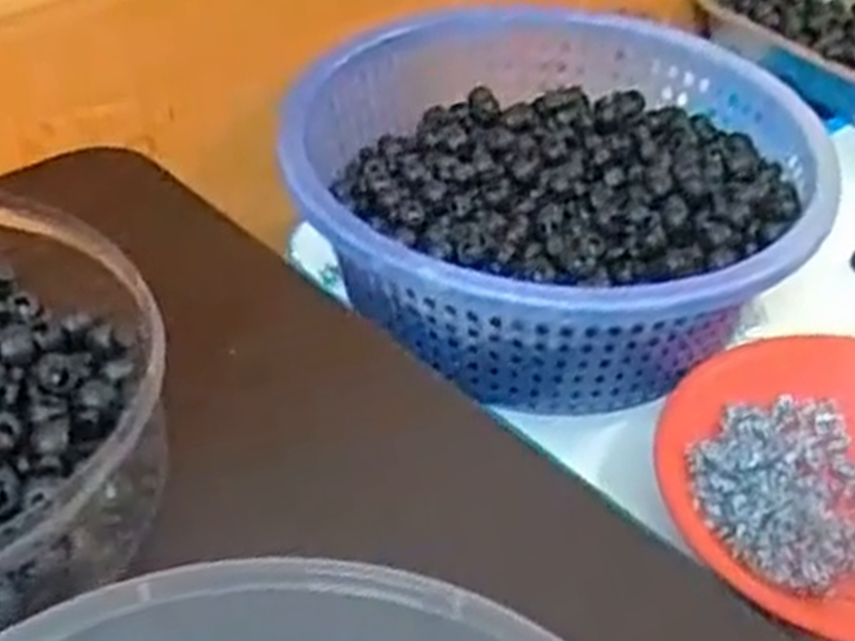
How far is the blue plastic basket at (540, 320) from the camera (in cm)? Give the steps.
Edge pixels: (279, 172), (839, 172)
True size ≈ 29.5 cm
Size in pixels = 839 − 279 = 560 px
Focal length ≈ 1260 px
Depth = focal length × true size / size in pixels = 1260 × 29.5 / 560 = 66.4 cm
